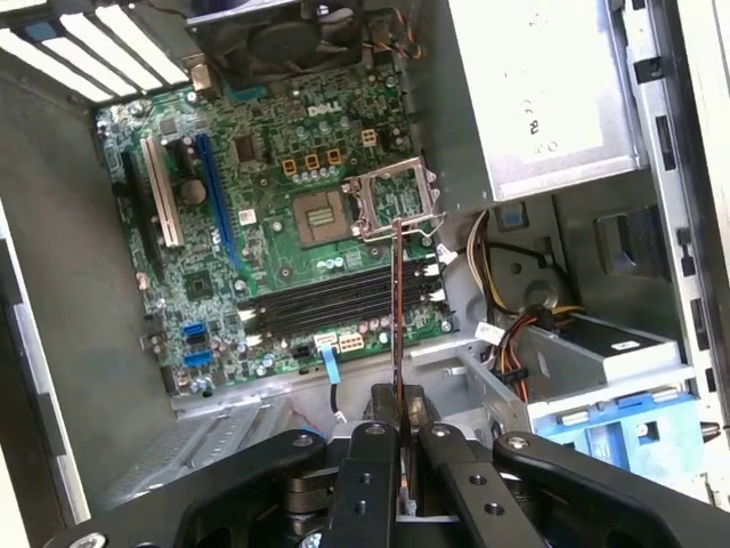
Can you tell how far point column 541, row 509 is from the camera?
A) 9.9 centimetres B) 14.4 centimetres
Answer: A
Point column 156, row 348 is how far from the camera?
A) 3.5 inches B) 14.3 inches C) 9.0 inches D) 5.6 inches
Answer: B
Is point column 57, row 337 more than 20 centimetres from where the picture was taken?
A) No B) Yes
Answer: B
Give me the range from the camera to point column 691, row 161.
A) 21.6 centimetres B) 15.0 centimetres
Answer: A
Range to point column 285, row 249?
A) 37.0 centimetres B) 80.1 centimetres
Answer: A
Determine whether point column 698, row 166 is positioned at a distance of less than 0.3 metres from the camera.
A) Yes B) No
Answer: A
